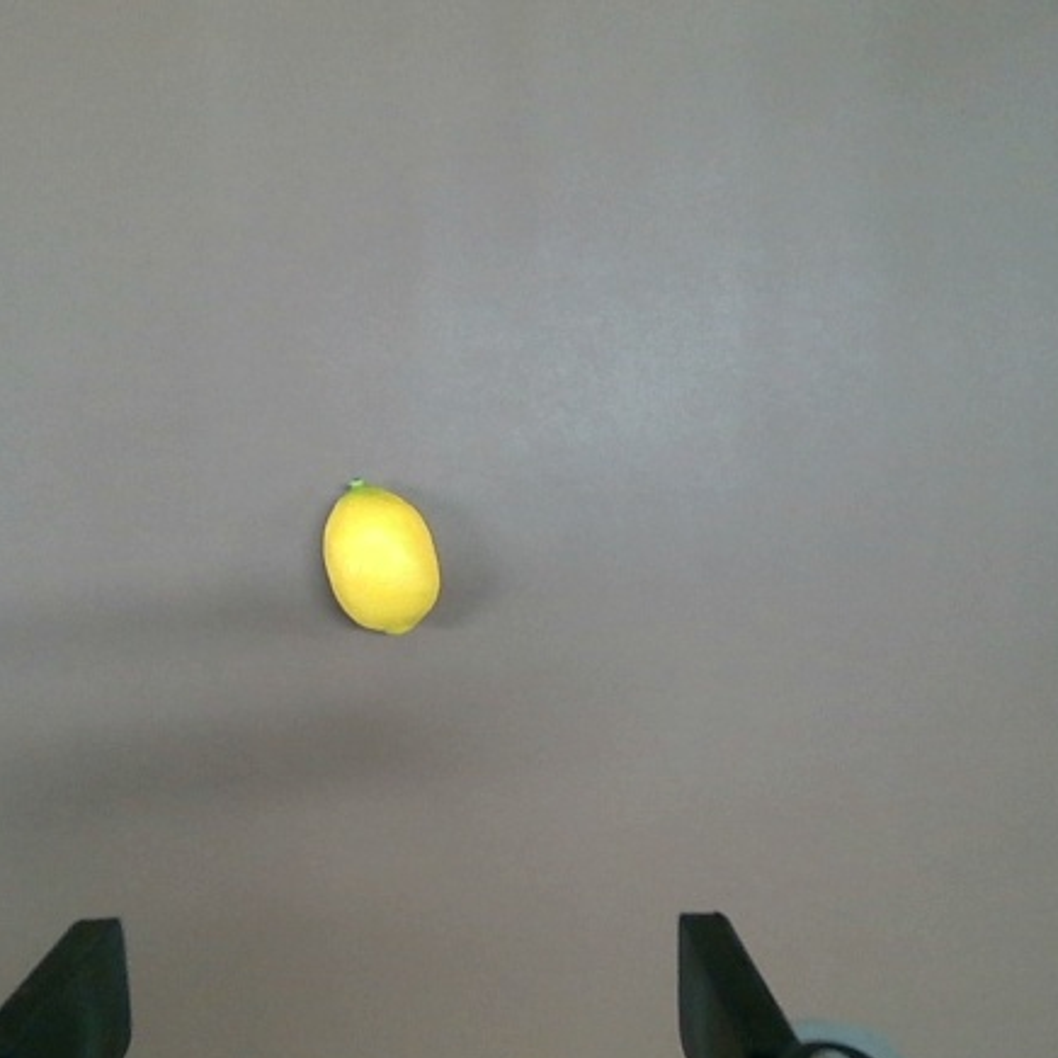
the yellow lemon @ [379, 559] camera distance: 521 millimeters
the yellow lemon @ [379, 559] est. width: 82 millimeters
